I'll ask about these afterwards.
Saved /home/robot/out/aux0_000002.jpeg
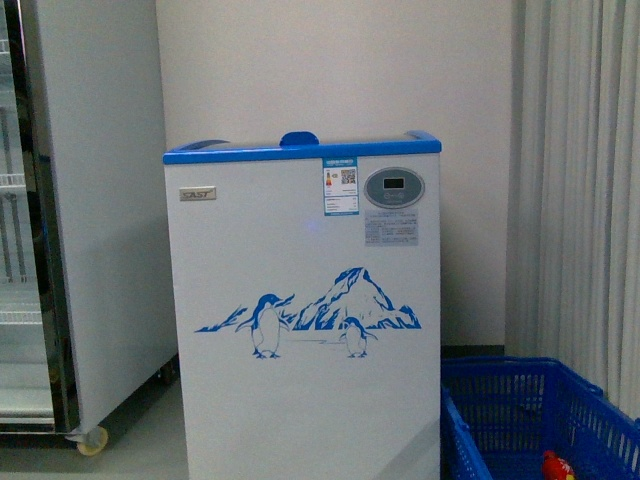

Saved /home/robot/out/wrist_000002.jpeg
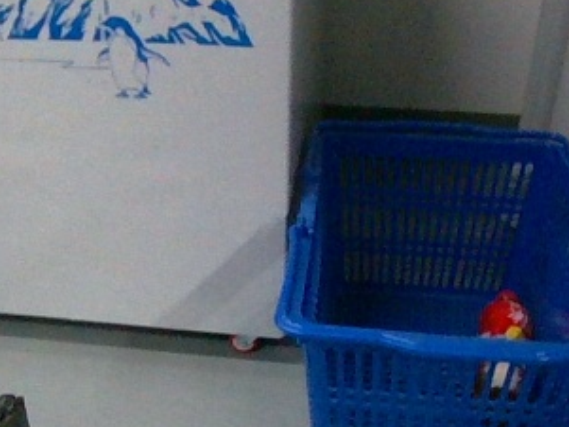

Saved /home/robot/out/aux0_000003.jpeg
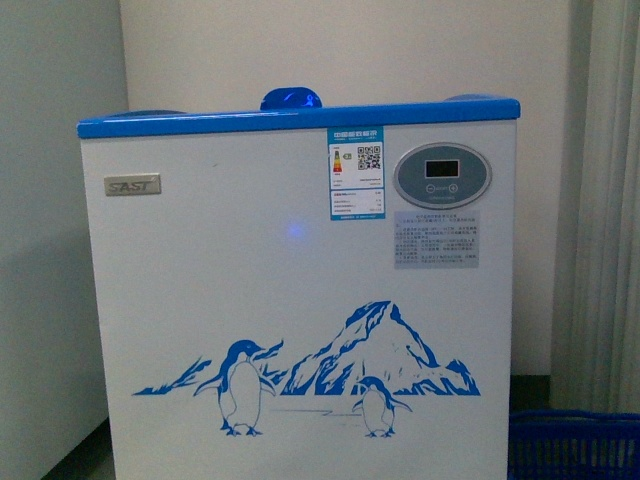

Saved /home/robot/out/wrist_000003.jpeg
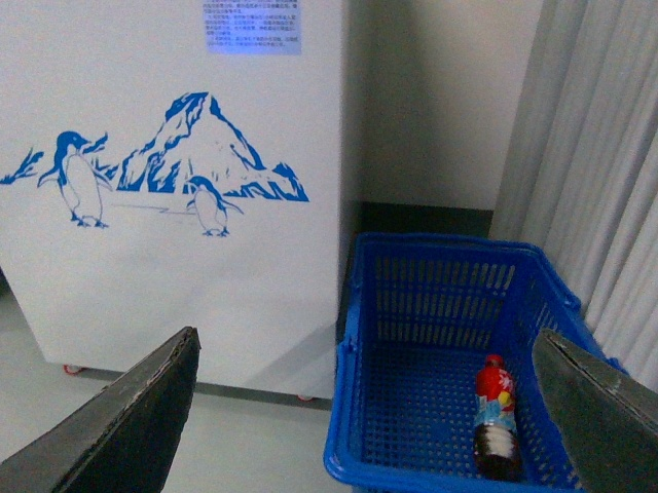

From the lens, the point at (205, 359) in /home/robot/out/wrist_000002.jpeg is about 94 centimetres away.
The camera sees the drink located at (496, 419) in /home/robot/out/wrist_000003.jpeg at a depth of 64 centimetres.
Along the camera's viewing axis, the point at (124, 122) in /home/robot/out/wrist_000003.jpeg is 49 centimetres out.
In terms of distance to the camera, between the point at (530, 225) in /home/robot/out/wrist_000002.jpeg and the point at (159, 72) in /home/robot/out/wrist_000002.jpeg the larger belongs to the point at (530, 225) in /home/robot/out/wrist_000002.jpeg.
